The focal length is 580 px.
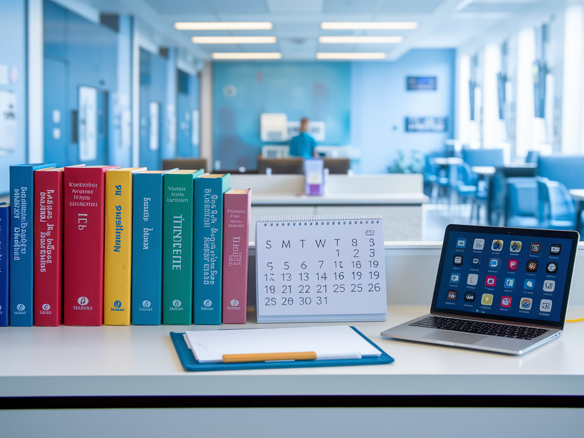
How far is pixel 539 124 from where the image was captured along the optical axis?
976cm

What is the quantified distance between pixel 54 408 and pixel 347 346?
1.66ft

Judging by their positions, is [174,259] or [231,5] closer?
[174,259]

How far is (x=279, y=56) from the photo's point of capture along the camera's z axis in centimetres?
1251

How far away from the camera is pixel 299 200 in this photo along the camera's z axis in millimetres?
4274

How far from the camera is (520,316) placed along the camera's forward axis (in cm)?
119

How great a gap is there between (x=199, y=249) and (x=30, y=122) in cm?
536

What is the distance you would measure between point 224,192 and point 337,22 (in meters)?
7.91

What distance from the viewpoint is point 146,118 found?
9844mm

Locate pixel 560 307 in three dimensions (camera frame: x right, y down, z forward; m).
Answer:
(0.55, 0.18, 1.16)

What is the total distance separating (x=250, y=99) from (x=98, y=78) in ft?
21.1

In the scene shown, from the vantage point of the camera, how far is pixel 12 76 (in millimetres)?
5558

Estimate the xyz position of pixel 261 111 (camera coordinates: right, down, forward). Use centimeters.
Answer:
(-73, -254, 1378)

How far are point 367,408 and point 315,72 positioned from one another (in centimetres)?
1321

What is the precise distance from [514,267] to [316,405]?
549mm

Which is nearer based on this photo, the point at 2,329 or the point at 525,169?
the point at 2,329

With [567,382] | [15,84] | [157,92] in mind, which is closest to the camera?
[567,382]

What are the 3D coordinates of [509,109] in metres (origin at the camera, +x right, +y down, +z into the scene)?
(4.13, -2.08, 10.90)

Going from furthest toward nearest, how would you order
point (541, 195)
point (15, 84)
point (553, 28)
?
1. point (553, 28)
2. point (15, 84)
3. point (541, 195)

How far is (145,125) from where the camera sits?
983cm

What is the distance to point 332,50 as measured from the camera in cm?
1151

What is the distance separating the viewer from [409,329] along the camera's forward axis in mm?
1160

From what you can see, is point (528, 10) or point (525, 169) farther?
point (528, 10)
